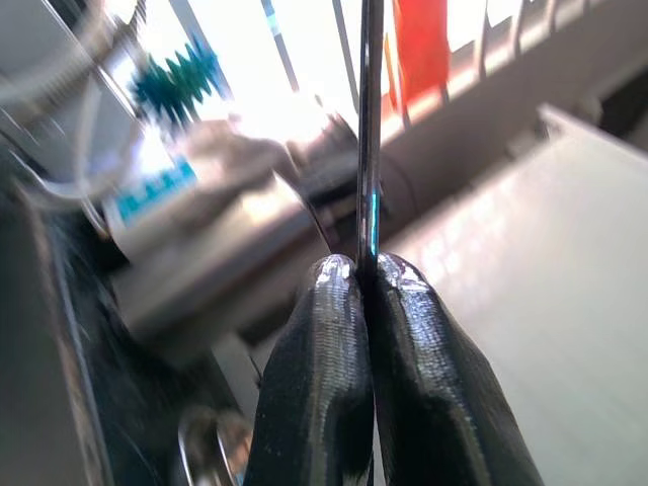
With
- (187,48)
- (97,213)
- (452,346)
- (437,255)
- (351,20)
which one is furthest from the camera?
(437,255)

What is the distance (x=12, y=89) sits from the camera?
407 millimetres

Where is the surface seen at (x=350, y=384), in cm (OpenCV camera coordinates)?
(0.4, 2.1, 5.8)

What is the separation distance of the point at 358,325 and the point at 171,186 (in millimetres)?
468

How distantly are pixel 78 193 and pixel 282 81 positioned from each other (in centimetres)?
37.9

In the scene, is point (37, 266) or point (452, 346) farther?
point (37, 266)

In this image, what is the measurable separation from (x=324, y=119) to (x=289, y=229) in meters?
0.197

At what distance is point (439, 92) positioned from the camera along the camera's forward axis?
30.59 inches

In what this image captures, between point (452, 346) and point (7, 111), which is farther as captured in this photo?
point (7, 111)

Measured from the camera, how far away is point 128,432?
0.318 metres

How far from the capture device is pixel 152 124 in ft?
1.158

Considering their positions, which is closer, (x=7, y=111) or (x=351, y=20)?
(x=7, y=111)

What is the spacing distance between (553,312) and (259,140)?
54.3cm

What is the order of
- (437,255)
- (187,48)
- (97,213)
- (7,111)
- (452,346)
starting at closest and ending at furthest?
(452,346) < (187,48) < (7,111) < (97,213) < (437,255)

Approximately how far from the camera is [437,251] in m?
0.765

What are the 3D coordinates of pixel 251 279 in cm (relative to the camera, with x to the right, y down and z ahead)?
(-8.0, 4.4, 44.1)

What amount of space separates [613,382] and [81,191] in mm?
730

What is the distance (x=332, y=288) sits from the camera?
75mm

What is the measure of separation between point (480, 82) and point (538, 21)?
0.511ft

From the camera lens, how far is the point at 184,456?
304mm

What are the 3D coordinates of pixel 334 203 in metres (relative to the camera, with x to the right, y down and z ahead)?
(0.012, -0.044, 0.482)

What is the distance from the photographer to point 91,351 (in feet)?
1.121

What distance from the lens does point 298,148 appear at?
538 millimetres
